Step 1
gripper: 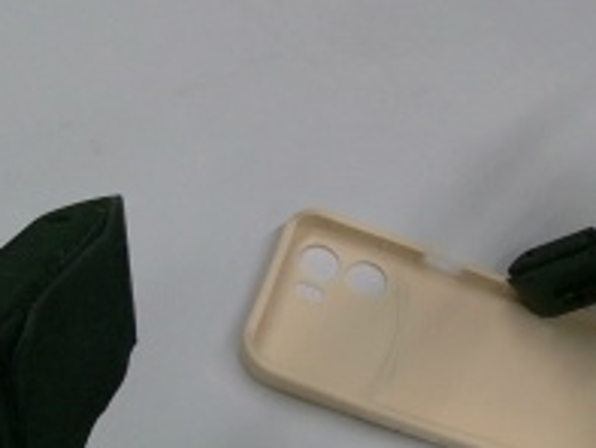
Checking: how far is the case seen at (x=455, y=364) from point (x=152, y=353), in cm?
about 11.7 cm
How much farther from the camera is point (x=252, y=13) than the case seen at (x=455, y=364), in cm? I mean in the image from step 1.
about 12.2 cm
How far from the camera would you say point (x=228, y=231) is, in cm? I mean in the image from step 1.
about 27.8 cm
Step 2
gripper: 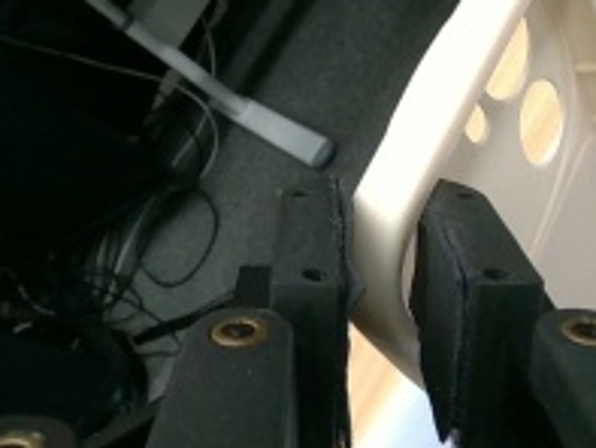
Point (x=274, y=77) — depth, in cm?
about 167.7 cm
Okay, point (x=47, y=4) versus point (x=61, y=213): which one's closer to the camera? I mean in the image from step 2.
point (x=47, y=4)
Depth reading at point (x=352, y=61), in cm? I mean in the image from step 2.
about 149.2 cm
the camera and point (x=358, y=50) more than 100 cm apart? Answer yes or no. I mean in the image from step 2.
yes
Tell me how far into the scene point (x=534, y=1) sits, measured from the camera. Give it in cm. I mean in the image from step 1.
about 46.5 cm
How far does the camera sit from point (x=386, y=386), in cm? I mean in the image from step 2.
about 33.5 cm
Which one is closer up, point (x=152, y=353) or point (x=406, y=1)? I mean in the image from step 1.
point (x=152, y=353)
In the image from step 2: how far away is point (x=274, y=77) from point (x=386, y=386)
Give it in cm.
about 142.1 cm
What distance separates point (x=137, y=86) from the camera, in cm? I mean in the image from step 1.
about 32.1 cm
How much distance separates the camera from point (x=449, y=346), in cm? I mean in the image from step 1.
about 26.3 cm
